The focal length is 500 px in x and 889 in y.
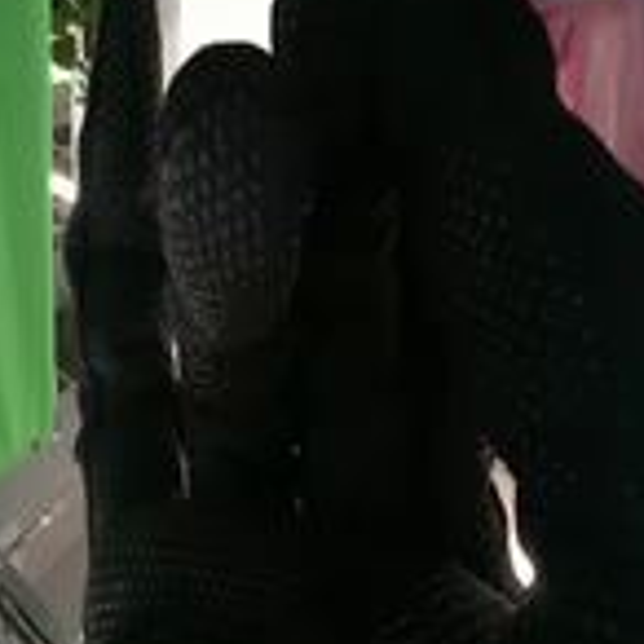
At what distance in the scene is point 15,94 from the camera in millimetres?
791

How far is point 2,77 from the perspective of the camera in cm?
77.2

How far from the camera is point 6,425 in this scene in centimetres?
94.3

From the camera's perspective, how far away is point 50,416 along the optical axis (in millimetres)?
1011

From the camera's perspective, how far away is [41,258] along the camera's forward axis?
904 mm
